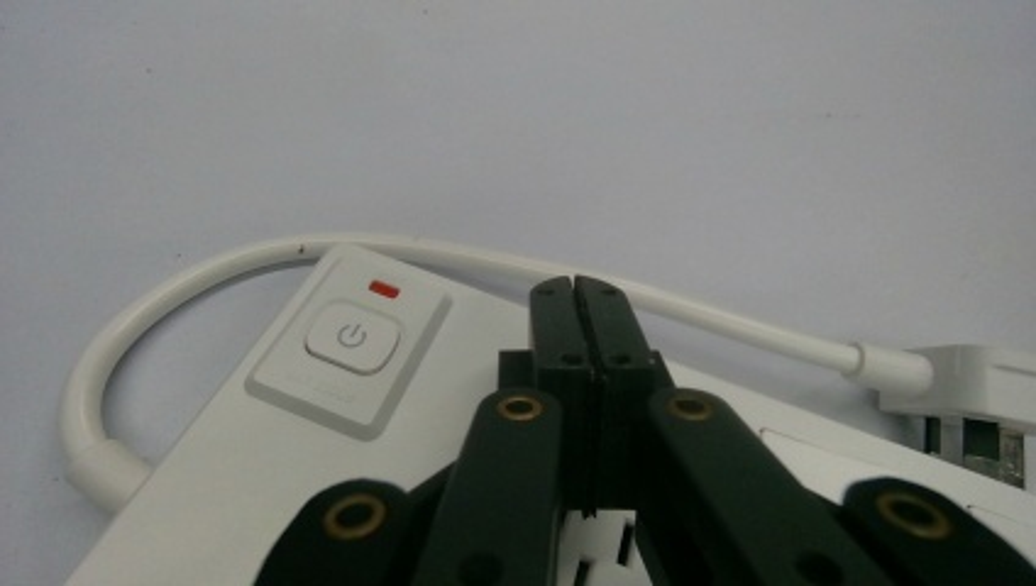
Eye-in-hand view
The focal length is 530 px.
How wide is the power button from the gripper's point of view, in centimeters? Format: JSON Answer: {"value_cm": 1.8}
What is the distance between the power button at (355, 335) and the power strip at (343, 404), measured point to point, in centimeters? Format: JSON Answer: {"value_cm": 1.5}
